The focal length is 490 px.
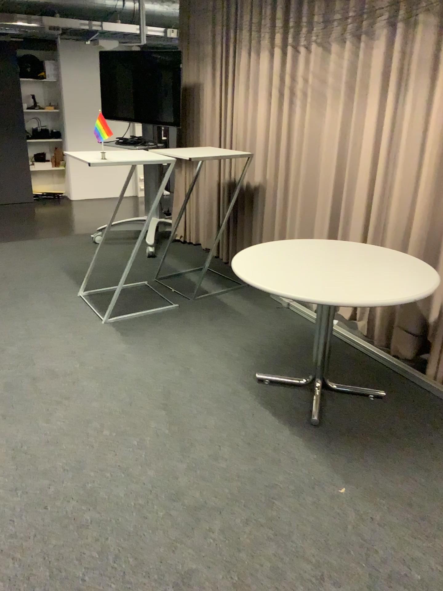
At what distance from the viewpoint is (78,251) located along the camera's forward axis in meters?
4.92

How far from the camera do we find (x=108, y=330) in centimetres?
333

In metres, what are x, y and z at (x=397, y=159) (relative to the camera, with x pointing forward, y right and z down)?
(2.84, 1.01, -0.75)

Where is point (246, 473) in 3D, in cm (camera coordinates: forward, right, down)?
(208, 11, 78)

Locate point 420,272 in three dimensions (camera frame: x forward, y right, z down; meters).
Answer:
(2.31, 0.93, -0.08)

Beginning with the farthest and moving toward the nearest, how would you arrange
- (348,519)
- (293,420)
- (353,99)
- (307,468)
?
(353,99) → (293,420) → (307,468) → (348,519)

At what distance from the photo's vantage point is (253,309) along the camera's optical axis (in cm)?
369

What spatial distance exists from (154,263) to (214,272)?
1.83 ft

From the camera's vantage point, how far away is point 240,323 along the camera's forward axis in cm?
348

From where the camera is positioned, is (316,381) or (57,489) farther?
(316,381)

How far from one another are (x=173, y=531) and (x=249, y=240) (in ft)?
9.34

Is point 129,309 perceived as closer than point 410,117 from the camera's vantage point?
No

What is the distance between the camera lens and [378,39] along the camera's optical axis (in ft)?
9.21

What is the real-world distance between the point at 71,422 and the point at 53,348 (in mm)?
807

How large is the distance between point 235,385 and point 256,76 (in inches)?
97.8

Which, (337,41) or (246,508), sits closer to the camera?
(246,508)

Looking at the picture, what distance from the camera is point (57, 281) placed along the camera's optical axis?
416 cm

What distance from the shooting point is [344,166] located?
3193 millimetres

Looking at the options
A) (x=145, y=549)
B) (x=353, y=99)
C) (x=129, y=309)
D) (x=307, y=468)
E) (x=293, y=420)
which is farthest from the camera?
(x=129, y=309)

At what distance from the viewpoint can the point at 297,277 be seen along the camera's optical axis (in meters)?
2.29

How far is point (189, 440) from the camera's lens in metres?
2.27

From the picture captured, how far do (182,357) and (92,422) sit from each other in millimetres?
777

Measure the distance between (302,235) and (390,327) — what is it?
37.6 inches
